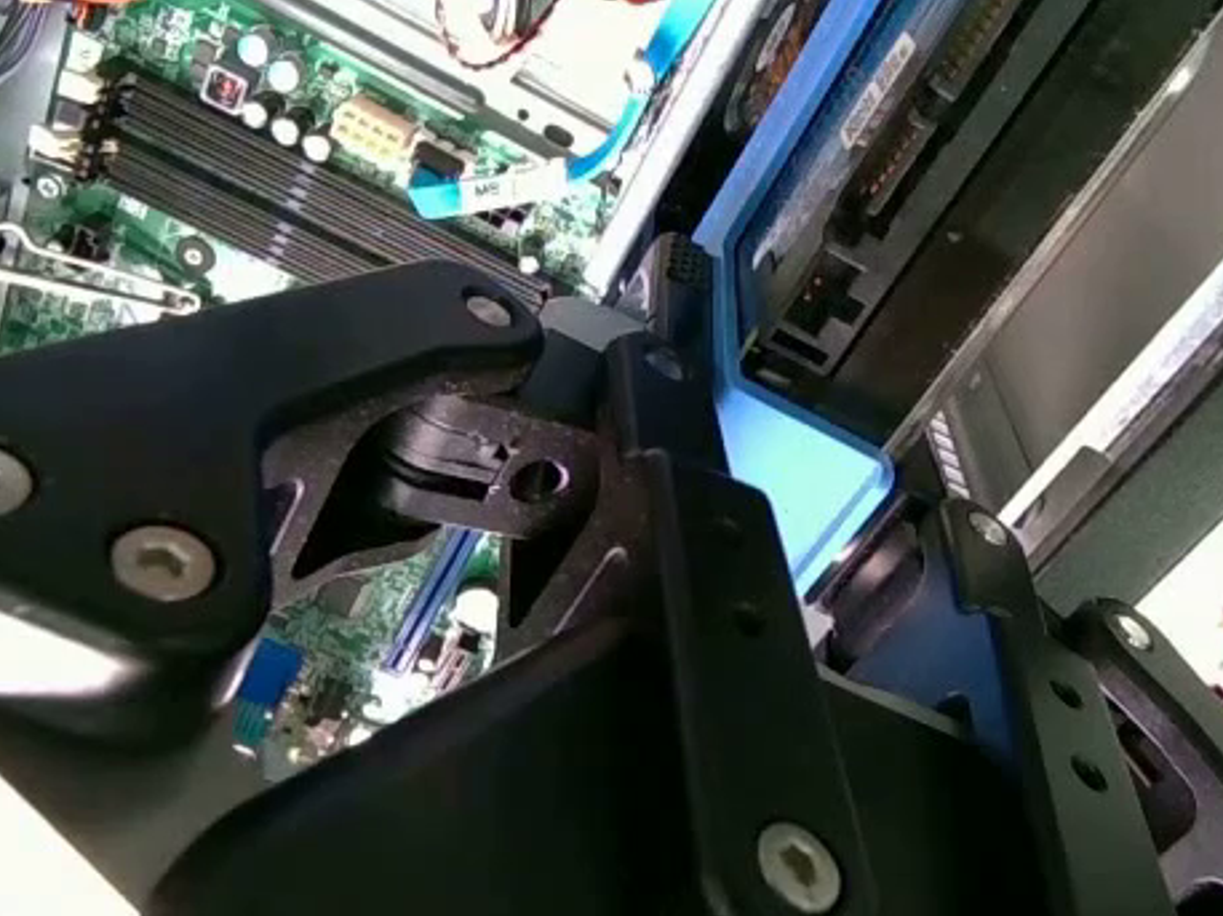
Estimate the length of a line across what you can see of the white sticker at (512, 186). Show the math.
True size: about 2.5 cm
Edges: (463, 194), (563, 178)
Apparent size = sqrt((563 - 463)^2 + (194 - 178)^2) = 101 px
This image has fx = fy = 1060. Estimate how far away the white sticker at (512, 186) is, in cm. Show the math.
Distance = focal length * true size / apparent size = 1060 * 2.5 / 101 = 26.2 cm
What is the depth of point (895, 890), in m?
0.076
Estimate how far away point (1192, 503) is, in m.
0.166
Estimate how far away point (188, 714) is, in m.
0.065
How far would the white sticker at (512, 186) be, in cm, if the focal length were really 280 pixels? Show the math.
Distance = focal length * true size / apparent size = 280 * 2.5 / 101 = 6.9 cm
